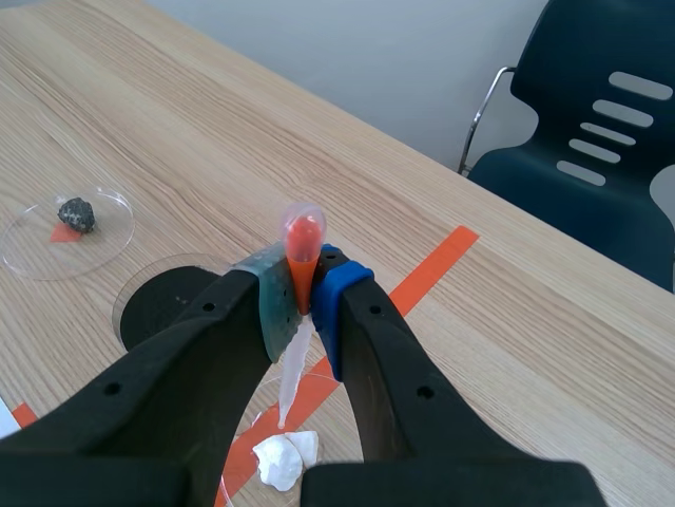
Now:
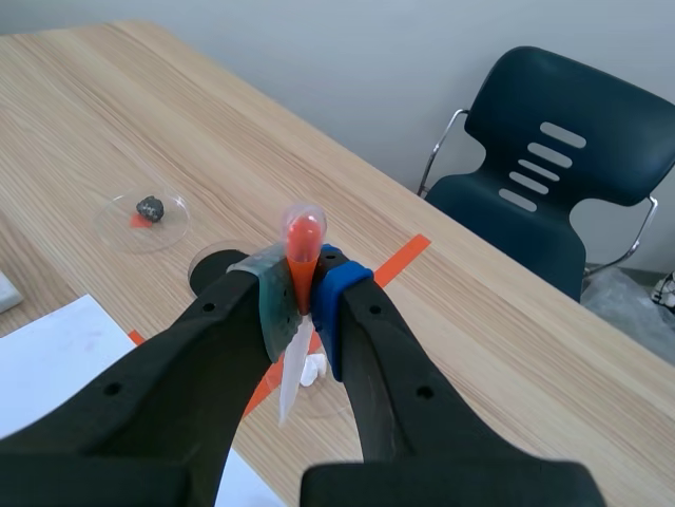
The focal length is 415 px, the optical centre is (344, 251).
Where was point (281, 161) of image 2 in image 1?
[268, 139]
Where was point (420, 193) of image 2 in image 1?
[461, 173]
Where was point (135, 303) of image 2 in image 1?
[35, 358]
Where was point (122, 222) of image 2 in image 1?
[40, 236]
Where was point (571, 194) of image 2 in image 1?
[651, 160]
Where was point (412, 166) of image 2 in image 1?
[449, 142]
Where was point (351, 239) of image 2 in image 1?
[363, 239]
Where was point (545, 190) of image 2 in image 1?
[617, 158]
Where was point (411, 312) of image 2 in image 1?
[455, 347]
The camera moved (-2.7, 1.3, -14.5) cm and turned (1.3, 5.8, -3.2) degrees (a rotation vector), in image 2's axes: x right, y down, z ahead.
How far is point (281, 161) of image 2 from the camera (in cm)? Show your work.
In image 1: (268, 139)
Lens distortion: small
Corrected for the turn = (268, 139) rotated by (-1.3, -5.8, 3.2) degrees = (231, 141)
Parallax in x = 231 − 281 = -50 px
Pixels from centre = 231 − 344 = -113 px
Depth = (focal length × move right − pixels from centre × move ahead) / parallax = (415 × (-2.7) − (-113) × (-14.5)) / (-50) = (-1120.5 − 1638.5) / (-50) = -2759 / (-50) = 55.2 cm
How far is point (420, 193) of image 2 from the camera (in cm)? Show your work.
In image 1: (461, 173)
Lens distortion: small
Corrected for the turn = (461, 173) rotated by (-1.3, -5.8, 3.2) degrees = (420, 190)
Parallax in y = 190 − 193 = -3 px, too small to triangulate
Estimated depth ≈ 116.1 cm
